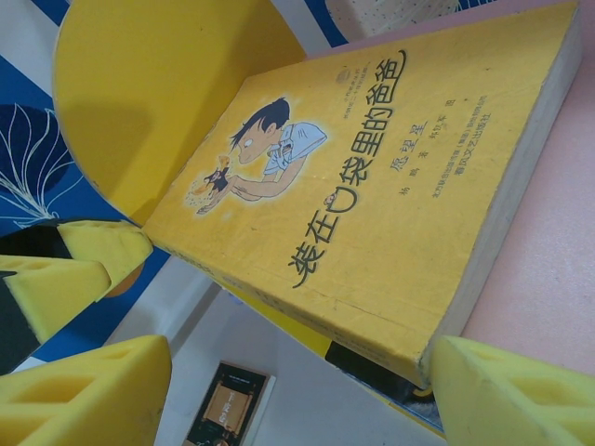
Of the spot at [234, 413] and the spot at [290, 124], the more remote from the camera is the spot at [234, 413].
The spot at [465, 189] lies at a distance from the spot at [99, 174] of about 0.21 metres.
Out of the spot at [384, 363] and the spot at [99, 174], the one further from the camera is the spot at [99, 174].
The distance between the camera and the spot at [555, 312] comes out to 0.09 metres.
Relative to the camera, the spot at [198, 33] is deeper than the spot at [465, 189] by 0.14 metres.
From the spot at [555, 312] to the spot at [198, 33] it is 0.26 metres.
